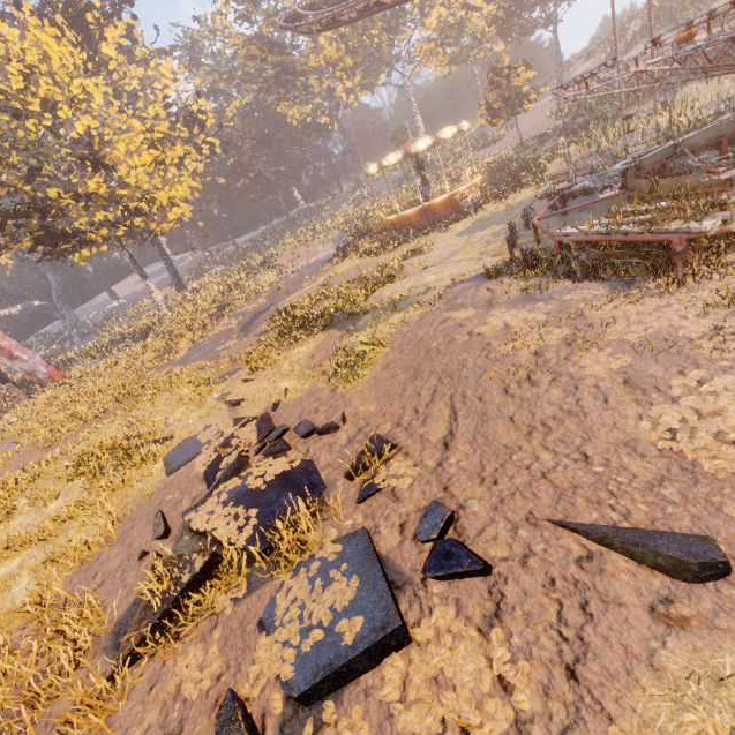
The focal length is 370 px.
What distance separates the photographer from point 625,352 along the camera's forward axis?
19.2 feet

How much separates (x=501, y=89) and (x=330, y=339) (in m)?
34.9

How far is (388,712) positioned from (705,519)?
363cm

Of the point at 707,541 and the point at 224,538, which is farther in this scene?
the point at 224,538

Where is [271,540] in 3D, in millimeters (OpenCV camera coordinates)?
(-1474, 2661, 5674)

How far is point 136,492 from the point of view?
9.13 meters

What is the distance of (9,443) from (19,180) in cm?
1936

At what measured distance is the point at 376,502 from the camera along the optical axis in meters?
5.69

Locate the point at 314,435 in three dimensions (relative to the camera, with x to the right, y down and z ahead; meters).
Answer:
(-1.17, 1.49, 8.11)

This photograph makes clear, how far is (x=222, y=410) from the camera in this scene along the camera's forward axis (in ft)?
37.2

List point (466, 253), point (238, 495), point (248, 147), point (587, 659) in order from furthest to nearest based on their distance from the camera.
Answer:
point (248, 147) → point (466, 253) → point (238, 495) → point (587, 659)

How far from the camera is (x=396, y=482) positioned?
5869 mm

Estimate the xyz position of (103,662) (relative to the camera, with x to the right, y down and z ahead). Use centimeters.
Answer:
(-368, 411, 513)

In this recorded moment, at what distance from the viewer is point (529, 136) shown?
1542 inches

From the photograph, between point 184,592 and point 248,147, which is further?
point 248,147

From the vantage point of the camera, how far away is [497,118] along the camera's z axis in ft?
114

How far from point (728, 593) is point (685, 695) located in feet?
3.34

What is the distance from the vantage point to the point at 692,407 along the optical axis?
15.6 feet

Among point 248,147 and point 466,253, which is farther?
point 248,147

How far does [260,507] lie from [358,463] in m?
1.88

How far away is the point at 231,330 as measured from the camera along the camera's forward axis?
24.0 m

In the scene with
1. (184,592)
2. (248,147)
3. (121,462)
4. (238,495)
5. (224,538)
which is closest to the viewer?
(184,592)

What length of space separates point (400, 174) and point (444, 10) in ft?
66.3
